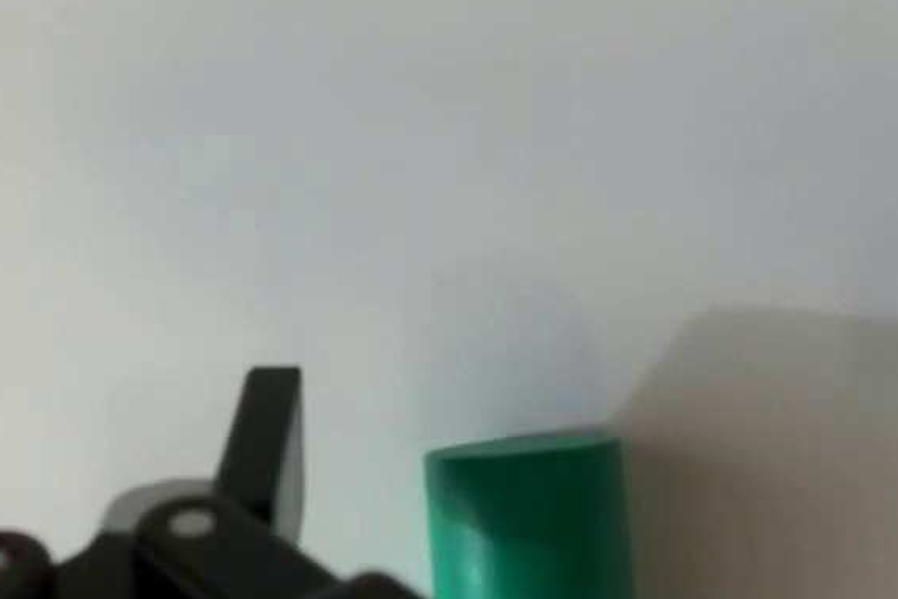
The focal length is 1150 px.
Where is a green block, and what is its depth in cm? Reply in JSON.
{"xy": [530, 536], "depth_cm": 15.6}
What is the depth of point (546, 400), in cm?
18.4
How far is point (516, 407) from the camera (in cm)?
18.4
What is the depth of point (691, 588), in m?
0.181
